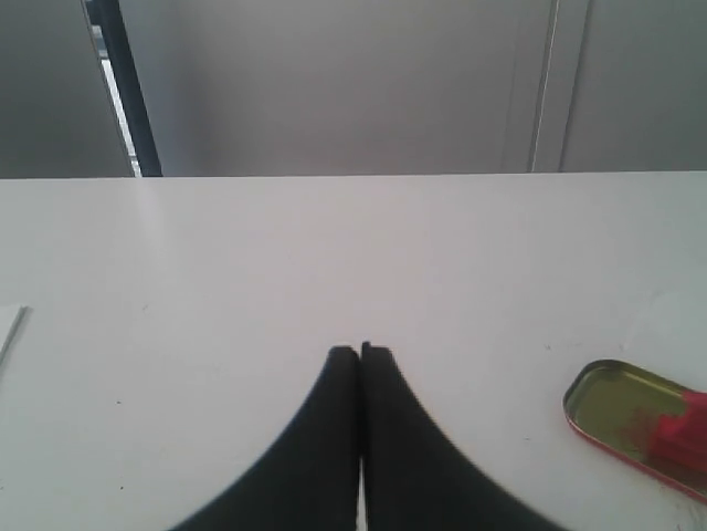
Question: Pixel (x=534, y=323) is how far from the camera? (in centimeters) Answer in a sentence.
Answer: In this image, the depth of pixel (x=534, y=323) is roughly 47.6 cm.

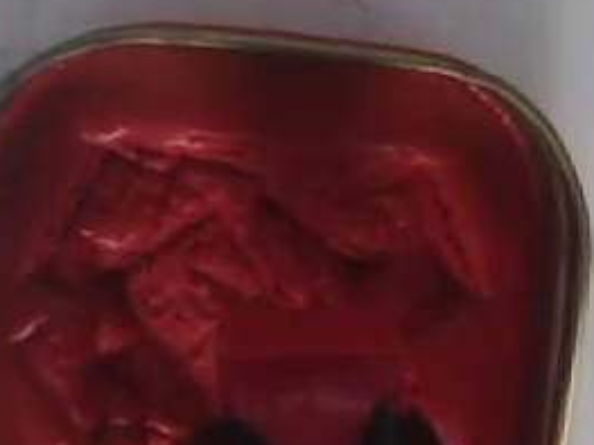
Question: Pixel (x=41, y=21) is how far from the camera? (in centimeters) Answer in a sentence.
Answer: In this image, the depth of pixel (x=41, y=21) is roughly 15.5 cm.

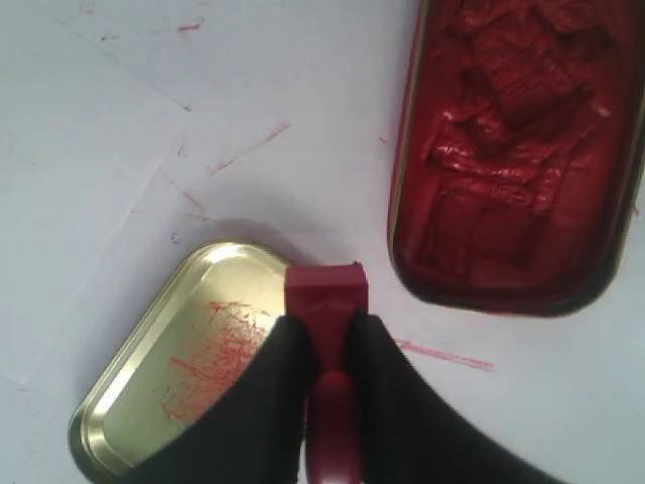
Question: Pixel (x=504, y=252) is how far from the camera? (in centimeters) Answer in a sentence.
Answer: In this image, the depth of pixel (x=504, y=252) is roughly 19.1 cm.

